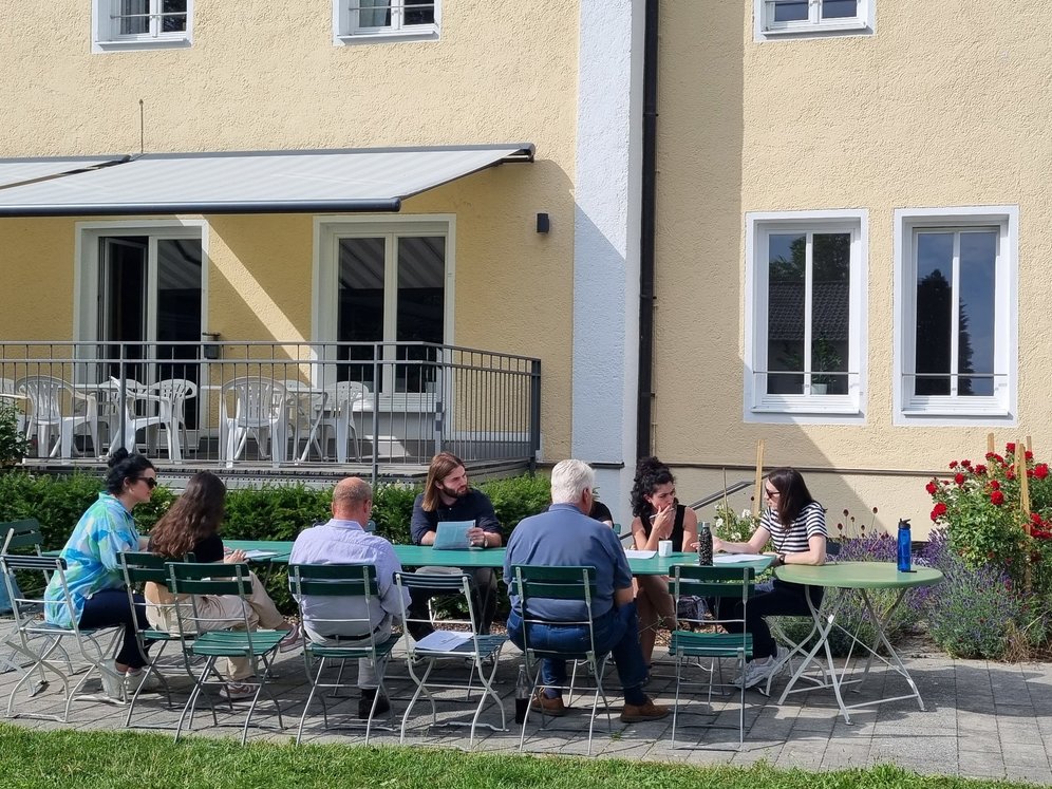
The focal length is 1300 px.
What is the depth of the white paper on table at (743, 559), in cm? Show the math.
Opposite edges: (713, 559), (767, 558)
Physical size ≈ 32.4 cm
Apparent size = sqrt((767 - 713)^2 + (559 - 558)^2) = 54 px
Depth = focal length * physical size / apparent size = 1300 * 32.4 / 54 = 780.0 cm
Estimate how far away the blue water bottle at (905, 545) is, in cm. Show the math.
Opposite edges: (904, 519), (904, 572)
Physical size ≈ 31.4 cm
Apparent size = 572 - 519 = 53 px
Depth = focal length * physical size / apparent size = 1300 * 31.4 / 53 = 770.2 cm
